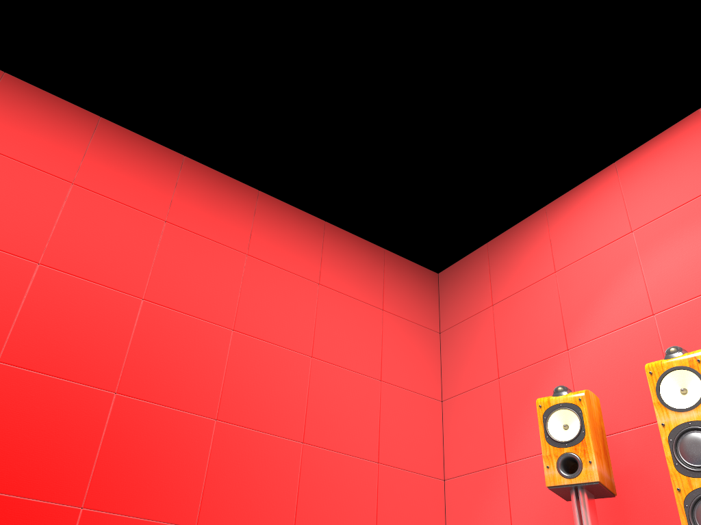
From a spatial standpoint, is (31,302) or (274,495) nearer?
(31,302)

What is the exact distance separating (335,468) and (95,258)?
166 cm

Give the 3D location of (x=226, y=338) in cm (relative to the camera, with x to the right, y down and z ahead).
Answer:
(-66, 41, 323)

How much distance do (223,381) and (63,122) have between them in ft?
5.34

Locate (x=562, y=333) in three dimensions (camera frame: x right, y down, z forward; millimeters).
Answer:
(1159, 391, 3321)

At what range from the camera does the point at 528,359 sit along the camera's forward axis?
11.3ft

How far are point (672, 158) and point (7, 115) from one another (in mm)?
3410

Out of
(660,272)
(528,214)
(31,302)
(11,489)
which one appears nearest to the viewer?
(11,489)

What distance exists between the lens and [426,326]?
13.7 feet

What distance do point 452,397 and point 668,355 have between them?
1845 millimetres

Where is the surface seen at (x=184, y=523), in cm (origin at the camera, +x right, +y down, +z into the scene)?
(-74, 116, 270)

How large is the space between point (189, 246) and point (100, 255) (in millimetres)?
487

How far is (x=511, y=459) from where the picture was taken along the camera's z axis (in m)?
3.30

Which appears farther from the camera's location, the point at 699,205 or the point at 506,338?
the point at 506,338

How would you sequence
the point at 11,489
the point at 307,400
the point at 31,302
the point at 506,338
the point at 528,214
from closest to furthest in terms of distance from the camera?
1. the point at 11,489
2. the point at 31,302
3. the point at 307,400
4. the point at 506,338
5. the point at 528,214

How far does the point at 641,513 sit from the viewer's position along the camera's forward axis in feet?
8.53

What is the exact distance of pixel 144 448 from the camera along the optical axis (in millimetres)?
2742

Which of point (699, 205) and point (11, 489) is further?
point (699, 205)

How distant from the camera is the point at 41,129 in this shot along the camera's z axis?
3.15 m

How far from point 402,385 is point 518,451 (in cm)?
82

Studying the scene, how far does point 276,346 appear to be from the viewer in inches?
134

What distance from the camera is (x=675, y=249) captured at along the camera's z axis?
2930 mm

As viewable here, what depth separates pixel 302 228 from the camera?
3910mm
